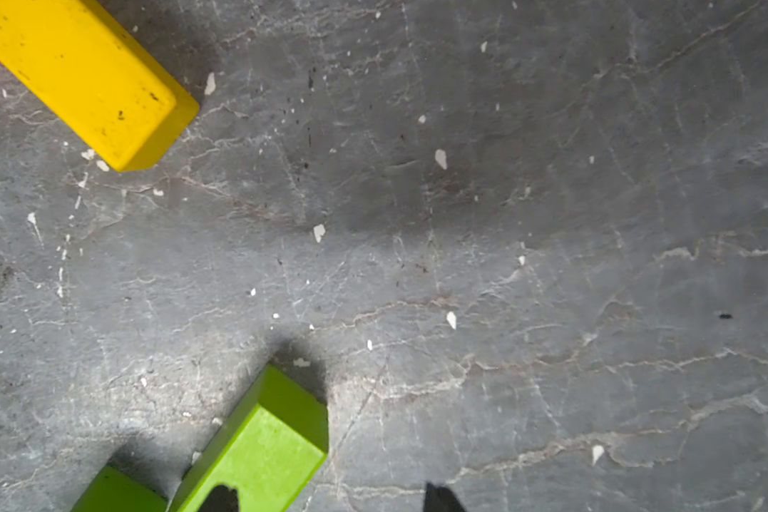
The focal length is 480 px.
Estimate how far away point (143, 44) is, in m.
0.165
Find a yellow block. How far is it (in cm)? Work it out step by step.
Position in the image: (37, 21)
Edges: (43, 100), (117, 23)
Apparent size = √((117 − 43)² + (100 − 23)²) = 107 px
Real size ≈ 3.0 cm
Depth = focal length × real size / apparent size = 480 × 3.0 / 107 = 13.5 cm
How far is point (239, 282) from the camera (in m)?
0.179
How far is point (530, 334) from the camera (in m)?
0.184
